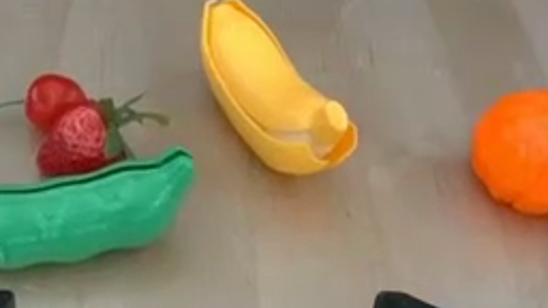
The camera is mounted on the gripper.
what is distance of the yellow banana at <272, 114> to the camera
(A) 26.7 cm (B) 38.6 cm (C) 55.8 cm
(A) 26.7 cm

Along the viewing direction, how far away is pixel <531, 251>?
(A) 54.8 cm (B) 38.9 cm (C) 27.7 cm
(C) 27.7 cm

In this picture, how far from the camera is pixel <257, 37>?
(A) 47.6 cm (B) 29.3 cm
(B) 29.3 cm

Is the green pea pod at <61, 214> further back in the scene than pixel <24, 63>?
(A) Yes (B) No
(B) No

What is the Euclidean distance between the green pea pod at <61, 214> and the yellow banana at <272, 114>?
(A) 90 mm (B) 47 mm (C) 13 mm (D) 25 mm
(A) 90 mm

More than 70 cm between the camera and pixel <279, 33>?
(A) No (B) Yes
(A) No

